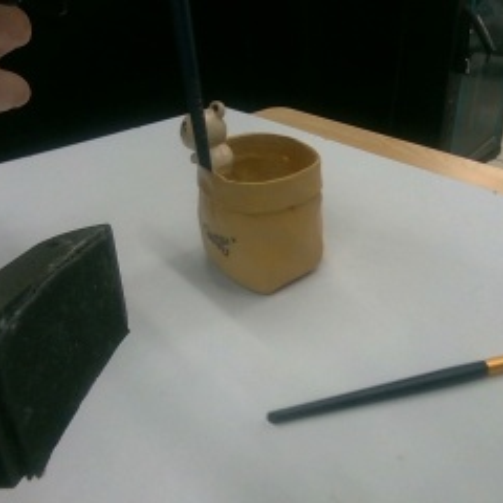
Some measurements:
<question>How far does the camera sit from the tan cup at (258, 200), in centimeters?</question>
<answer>24.6 centimeters</answer>
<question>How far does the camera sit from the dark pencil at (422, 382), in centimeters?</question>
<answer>21.8 centimeters</answer>
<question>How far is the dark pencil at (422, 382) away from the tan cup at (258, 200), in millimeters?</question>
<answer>125 millimeters</answer>
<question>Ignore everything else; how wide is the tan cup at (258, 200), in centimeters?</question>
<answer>7.4 centimeters</answer>
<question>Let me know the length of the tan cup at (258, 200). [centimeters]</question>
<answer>10.4 centimeters</answer>
